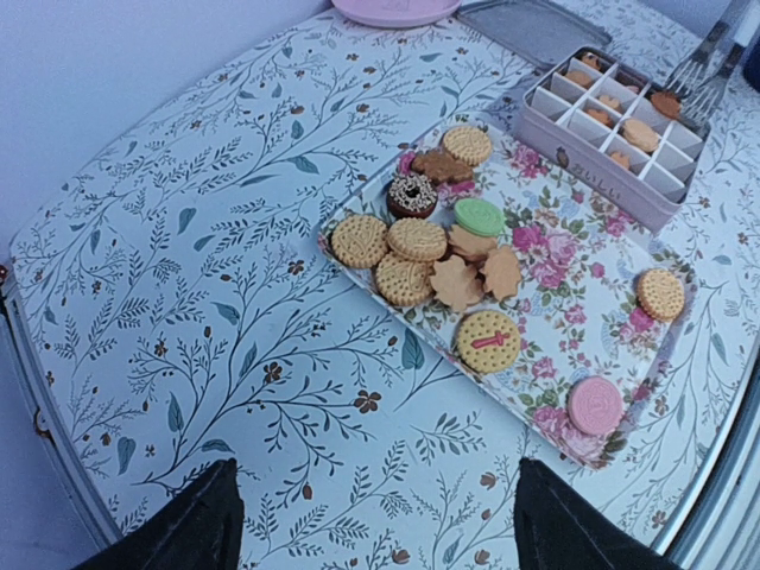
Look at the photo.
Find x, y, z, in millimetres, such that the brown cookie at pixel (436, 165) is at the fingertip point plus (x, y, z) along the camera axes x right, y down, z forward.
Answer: (54, -155, 262)
